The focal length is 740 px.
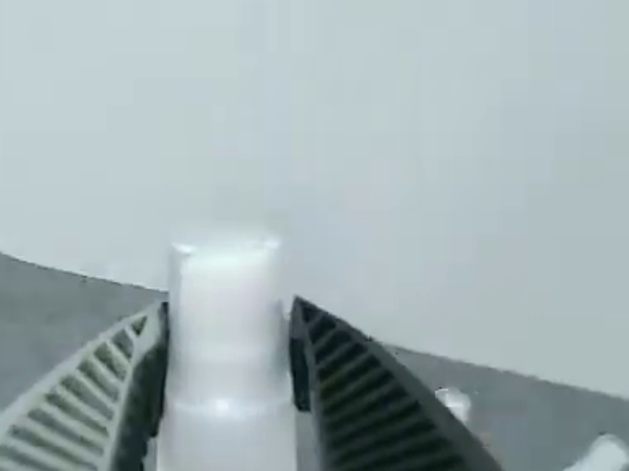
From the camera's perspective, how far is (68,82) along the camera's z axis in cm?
44.3

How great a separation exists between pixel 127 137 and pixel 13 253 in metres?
0.129

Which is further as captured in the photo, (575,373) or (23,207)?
(575,373)

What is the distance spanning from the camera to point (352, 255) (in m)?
0.531

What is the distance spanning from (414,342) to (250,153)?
0.208 metres

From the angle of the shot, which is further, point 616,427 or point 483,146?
point 616,427

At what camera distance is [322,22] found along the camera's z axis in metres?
0.433

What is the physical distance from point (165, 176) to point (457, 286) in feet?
0.749

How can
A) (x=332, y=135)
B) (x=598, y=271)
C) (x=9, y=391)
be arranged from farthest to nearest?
(x=598, y=271)
(x=332, y=135)
(x=9, y=391)

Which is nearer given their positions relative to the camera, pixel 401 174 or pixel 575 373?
pixel 401 174

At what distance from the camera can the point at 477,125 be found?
1.579 feet

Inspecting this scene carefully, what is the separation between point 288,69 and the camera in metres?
0.448

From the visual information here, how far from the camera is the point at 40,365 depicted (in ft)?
1.408

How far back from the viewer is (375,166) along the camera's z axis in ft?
1.613

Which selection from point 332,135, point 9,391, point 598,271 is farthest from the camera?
point 598,271

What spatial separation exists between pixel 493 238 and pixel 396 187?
84 millimetres

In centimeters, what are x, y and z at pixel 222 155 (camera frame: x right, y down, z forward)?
(-6.0, -5.2, 47.8)

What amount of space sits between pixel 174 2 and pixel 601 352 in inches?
16.56

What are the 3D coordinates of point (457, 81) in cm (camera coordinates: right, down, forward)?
(8.8, -9.6, 46.3)

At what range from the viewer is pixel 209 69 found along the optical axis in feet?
1.458

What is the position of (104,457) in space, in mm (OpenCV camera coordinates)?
(-26, 27, 90)

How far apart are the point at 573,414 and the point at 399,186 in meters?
0.223

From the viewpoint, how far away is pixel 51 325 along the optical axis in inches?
17.89
